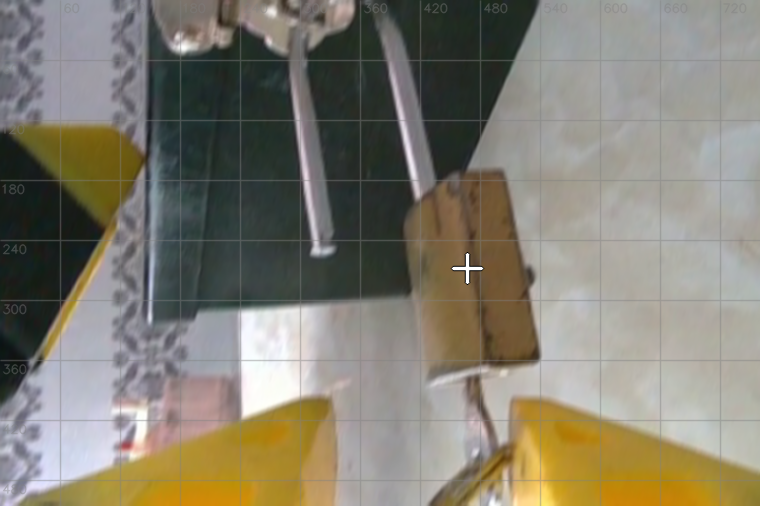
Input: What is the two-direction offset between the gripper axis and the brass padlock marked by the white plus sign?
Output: Shift it 0.6 centimetres right and 2.4 centimetres up.
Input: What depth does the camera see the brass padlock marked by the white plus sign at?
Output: That's 8.6 centimetres.
